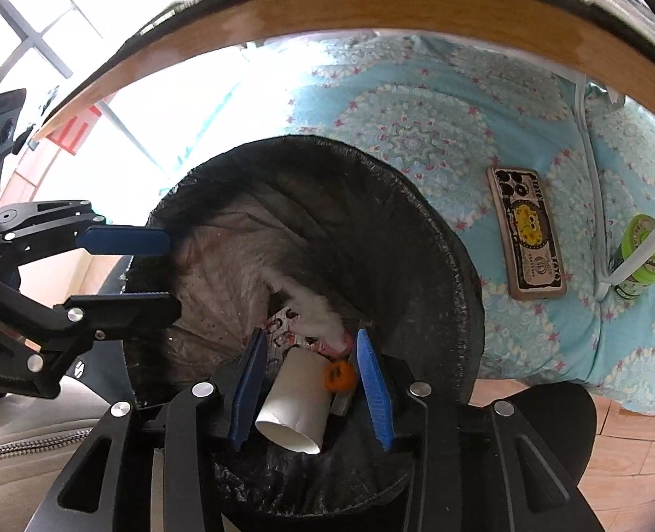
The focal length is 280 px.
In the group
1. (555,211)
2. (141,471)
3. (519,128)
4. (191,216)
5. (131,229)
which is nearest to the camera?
(141,471)

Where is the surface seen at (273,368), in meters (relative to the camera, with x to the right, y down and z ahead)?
(-0.057, 0.111, 0.288)

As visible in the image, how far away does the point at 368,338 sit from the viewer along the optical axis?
0.109 meters

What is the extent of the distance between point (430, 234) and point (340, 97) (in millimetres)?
345

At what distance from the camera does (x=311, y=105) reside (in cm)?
38.2

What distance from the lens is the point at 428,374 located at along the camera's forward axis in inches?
5.11

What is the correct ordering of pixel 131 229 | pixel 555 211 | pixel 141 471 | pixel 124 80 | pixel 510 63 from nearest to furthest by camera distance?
pixel 141 471
pixel 124 80
pixel 131 229
pixel 555 211
pixel 510 63

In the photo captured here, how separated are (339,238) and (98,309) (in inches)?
6.96

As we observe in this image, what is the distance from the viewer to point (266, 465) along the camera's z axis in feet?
0.529

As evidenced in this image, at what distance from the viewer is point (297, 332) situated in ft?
0.947

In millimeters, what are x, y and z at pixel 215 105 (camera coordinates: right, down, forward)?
(-236, -345, 502)

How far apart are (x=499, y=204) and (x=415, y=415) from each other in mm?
287

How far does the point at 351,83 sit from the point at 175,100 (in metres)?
0.505

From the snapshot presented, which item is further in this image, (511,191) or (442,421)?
(511,191)

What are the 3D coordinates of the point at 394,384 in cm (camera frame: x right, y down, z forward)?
(2.1, 3.7, 8.3)

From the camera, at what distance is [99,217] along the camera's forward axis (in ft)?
0.411

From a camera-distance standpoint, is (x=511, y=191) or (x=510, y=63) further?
(x=510, y=63)

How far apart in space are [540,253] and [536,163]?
12.8 cm

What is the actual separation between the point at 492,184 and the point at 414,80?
20.3 centimetres

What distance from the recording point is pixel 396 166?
12.30 inches

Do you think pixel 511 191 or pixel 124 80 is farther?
pixel 511 191

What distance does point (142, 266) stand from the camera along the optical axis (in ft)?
0.607

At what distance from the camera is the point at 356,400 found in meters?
0.229
